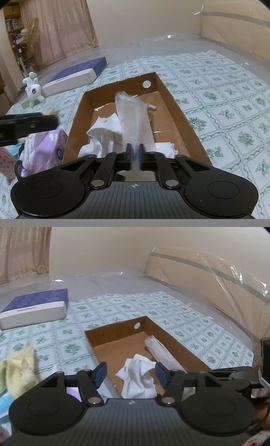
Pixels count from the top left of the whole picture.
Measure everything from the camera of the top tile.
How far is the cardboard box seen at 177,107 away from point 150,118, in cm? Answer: 8.6 cm
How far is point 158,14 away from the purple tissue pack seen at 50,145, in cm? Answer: 144.6 cm
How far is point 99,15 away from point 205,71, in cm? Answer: 117.9 cm
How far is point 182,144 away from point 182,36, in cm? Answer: 127.7 cm
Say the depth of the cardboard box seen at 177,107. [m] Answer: 0.222 m
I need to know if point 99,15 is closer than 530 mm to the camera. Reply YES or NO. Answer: NO
